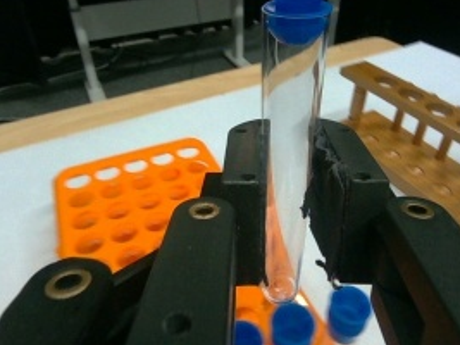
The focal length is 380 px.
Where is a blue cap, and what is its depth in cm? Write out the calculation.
Pixel: (350, 307)
Endpoints: (330, 312), (368, 318)
Apparent size = sqrt((368 - 330)^2 + (318 - 312)^2) = 38 px
Physical size: about 1.4 cm
Depth = focal length * physical size / apparent size = 380 * 1.4 / 38 = 14.0 cm
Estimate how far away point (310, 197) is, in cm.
9.0
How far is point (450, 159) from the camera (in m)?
0.376
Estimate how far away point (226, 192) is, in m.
0.077
